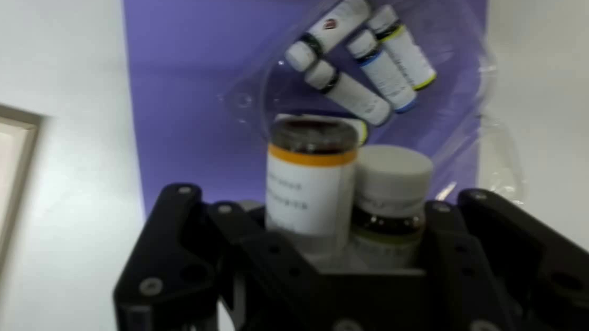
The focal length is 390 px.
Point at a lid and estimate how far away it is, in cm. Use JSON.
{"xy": [383, 18], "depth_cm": 31.9}
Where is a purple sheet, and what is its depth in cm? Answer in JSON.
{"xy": [207, 7], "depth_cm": 30.1}
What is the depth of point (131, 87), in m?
0.296
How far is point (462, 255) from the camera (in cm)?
9.1
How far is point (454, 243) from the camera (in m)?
0.097
